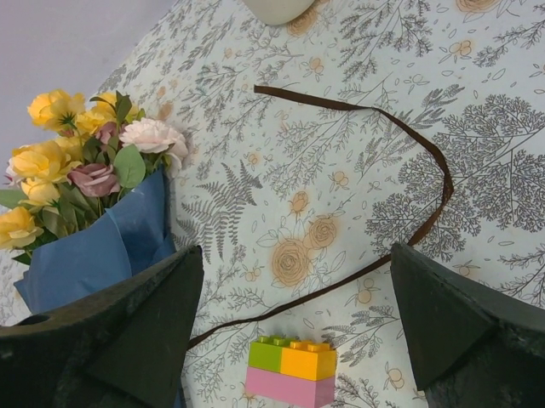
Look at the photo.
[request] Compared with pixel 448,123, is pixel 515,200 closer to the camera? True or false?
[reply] true
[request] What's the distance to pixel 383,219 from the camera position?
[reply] 29.2 centimeters
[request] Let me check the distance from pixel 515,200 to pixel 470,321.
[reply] 20.5 centimeters
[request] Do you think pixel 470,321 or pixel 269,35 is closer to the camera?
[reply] pixel 470,321
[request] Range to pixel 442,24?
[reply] 30.3 centimeters
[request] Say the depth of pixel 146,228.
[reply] 41.3 centimeters
